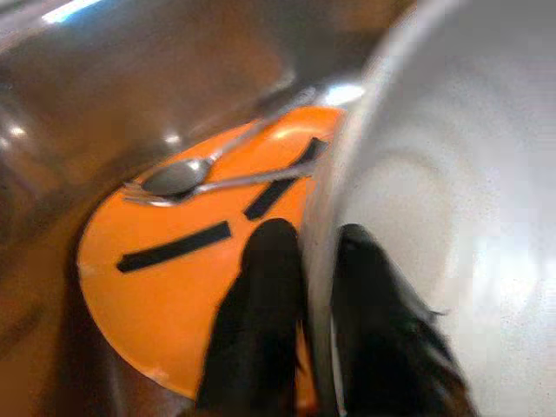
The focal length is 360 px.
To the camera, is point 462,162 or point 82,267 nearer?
point 462,162

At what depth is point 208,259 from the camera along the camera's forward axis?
237mm

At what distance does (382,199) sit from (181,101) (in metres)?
0.20

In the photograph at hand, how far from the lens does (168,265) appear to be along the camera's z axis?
9.36 inches

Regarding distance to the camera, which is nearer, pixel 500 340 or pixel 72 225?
pixel 500 340

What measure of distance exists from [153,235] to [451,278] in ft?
0.64

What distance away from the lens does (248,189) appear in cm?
26.8

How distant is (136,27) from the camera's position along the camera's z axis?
226 mm

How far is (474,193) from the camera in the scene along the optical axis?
0.482ft

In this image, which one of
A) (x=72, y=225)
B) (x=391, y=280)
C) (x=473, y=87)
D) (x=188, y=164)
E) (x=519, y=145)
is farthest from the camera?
(x=188, y=164)

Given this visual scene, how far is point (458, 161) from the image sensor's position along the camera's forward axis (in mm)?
138

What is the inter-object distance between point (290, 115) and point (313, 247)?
24.9 centimetres

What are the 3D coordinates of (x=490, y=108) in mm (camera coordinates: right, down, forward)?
(76, -37, 126)

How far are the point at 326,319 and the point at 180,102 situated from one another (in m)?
0.24

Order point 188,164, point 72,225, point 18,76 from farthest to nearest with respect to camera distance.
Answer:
1. point 188,164
2. point 72,225
3. point 18,76

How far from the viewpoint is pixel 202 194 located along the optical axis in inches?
10.72

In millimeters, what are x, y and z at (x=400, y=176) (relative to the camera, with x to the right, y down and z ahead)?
(43, -12, 128)

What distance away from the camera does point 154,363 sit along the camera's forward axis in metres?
0.20

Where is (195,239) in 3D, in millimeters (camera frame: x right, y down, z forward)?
(-61, 20, 248)

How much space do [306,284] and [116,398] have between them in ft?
0.58

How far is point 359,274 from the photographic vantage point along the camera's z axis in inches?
2.64

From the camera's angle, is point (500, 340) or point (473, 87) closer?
point (473, 87)

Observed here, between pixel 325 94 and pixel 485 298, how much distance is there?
0.704 feet
